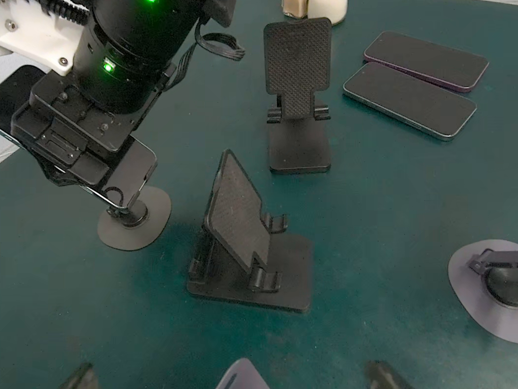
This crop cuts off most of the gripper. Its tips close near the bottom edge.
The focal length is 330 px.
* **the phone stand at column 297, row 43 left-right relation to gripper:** right
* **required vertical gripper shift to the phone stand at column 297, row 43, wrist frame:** 0.065 meters up
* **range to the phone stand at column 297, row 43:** 0.338 meters
